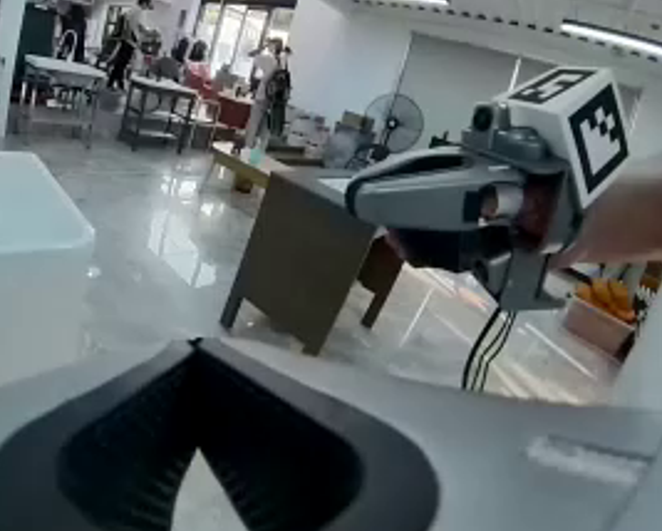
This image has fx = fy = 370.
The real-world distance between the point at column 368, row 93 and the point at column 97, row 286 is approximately 18.2 ft.
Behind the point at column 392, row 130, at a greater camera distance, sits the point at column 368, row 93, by 2.8 ft.
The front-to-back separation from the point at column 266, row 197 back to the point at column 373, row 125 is 14.8 ft.
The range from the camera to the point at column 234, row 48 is 16.5 ft.
